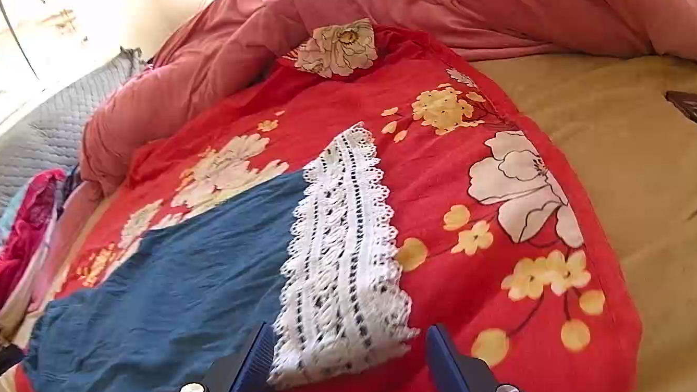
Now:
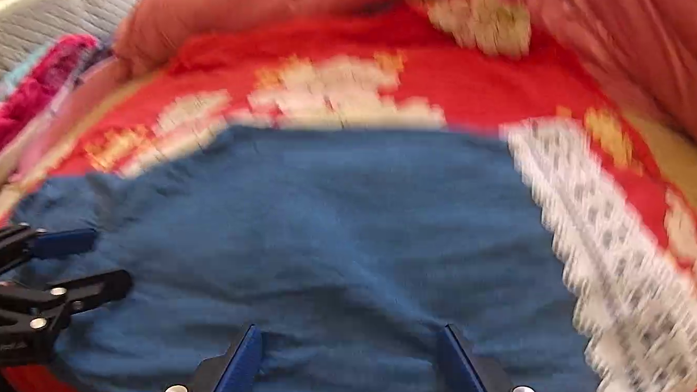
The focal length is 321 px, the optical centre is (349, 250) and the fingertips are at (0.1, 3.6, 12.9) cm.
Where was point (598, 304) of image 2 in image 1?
[297, 286]
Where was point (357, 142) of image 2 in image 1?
[214, 216]
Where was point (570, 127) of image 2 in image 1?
[361, 126]
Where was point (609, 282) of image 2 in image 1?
[311, 265]
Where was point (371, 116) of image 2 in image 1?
[238, 188]
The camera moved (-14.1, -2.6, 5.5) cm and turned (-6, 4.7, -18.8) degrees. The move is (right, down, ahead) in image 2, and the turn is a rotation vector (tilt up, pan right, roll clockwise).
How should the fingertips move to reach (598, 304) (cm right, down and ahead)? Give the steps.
Match in image 1: (297, 286)
Lens distortion: too large to triangulate
Depth ≈ 11.1 cm
Right of the camera ≈ 11.2 cm
Down from the camera ≈ 2.4 cm
From the fingertips = (right, down, depth) - fingertips = (11.2, 2.4, 11.1) - (0.1, 3.6, 12.9) = (11.1, -1.2, -1.8) cm
If I closed now, would that point be between the fingertips? no
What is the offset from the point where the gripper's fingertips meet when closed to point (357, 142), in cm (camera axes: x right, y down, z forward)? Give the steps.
Match in image 1: (214, 216)
Lens distortion: too large to triangulate
Depth ≈ 21.5 cm
Right of the camera ≈ 0.5 cm
Down from the camera ≈ -7.5 cm
From the fingertips = (right, down, depth) - fingertips = (0.5, -7.5, 21.5) - (0.1, 3.6, 12.9) = (0.4, -11.1, 8.6) cm
If I closed now, would that point be between the fingertips? no
